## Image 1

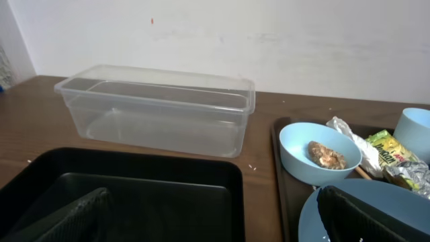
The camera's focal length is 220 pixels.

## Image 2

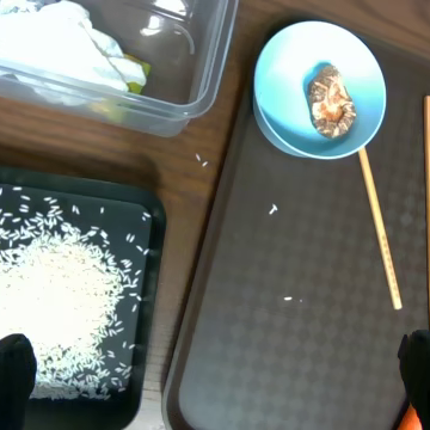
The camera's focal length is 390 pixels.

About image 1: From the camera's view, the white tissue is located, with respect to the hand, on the right.
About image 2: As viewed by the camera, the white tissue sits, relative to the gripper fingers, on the left.
